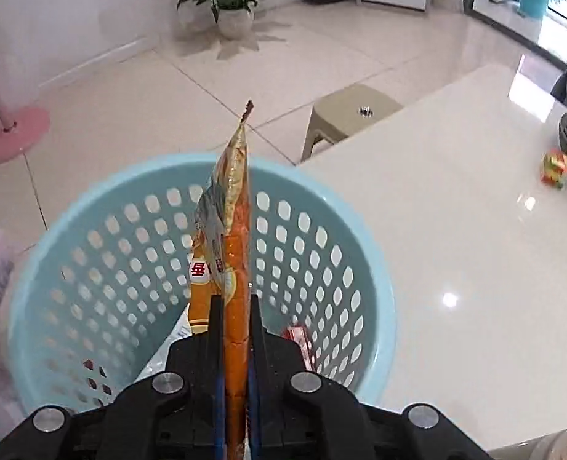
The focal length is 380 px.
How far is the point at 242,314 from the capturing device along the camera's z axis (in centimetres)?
9.6

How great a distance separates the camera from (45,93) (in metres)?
1.472

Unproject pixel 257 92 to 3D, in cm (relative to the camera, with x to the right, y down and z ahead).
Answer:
(-9.8, -55.4, 145.9)

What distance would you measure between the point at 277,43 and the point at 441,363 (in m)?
1.695

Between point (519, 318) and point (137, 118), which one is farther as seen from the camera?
point (137, 118)

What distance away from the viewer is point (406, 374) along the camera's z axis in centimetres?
41.9

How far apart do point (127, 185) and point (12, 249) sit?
5.19 inches

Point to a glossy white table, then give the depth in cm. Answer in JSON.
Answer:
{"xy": [482, 218], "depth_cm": 57.1}

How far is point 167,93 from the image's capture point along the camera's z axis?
1.457m

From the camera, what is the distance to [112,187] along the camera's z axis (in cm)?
29.0

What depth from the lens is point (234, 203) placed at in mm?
103

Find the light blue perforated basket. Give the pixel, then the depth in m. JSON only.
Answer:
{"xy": [64, 237], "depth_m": 0.266}

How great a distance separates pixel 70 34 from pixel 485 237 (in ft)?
5.820

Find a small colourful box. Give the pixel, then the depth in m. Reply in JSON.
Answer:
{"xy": [557, 168], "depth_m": 0.637}

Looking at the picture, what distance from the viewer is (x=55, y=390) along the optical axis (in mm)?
213

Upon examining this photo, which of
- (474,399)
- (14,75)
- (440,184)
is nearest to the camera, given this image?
(474,399)

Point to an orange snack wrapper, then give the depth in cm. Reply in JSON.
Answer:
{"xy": [229, 248], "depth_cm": 10.0}

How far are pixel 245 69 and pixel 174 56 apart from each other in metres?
0.386

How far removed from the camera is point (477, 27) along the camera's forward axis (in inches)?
80.66

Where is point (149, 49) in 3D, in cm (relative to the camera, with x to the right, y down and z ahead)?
(-65.8, -92.2, 168.6)
